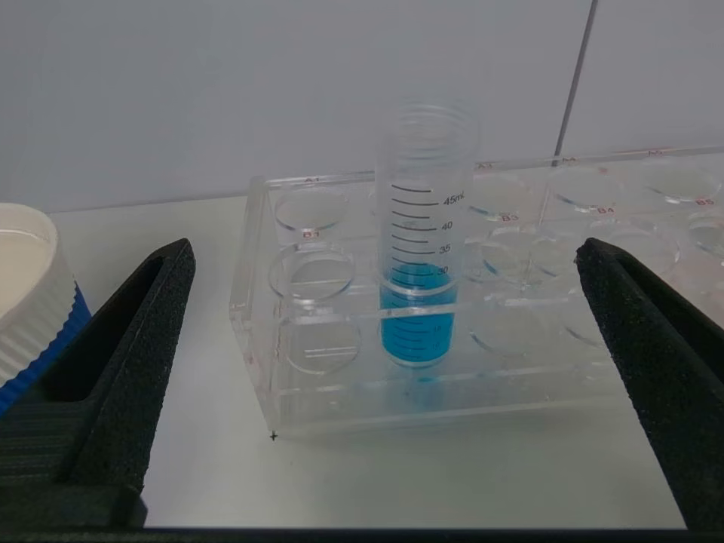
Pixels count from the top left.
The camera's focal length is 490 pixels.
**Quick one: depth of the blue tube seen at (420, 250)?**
about 14.7cm

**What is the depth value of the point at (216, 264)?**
about 30.3cm

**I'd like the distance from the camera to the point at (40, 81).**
about 26.4cm

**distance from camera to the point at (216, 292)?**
about 28.5cm

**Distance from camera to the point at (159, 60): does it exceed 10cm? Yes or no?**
yes

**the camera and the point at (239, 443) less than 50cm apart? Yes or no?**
yes

